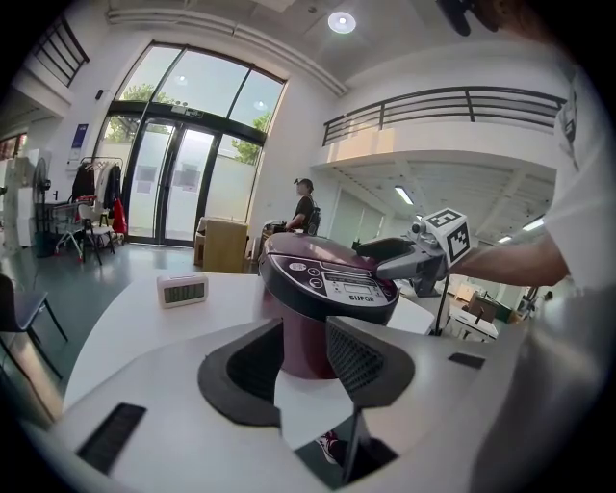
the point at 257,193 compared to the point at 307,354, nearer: The point at 307,354
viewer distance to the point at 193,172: 7.3 feet
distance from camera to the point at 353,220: 16.5 feet
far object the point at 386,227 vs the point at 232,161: The point at 386,227
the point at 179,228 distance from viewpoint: 7.9 feet
